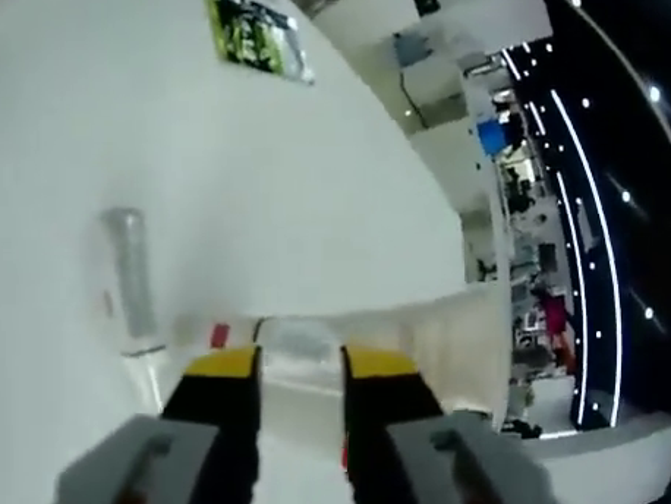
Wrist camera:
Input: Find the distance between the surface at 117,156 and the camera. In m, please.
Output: 0.160
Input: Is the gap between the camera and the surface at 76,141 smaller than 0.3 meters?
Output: yep
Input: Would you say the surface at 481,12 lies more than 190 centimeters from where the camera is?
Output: yep
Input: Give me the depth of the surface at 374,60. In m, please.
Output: 2.628
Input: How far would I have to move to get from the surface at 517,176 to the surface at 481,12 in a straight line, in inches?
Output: 116.2
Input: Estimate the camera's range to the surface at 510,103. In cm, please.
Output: 424.4
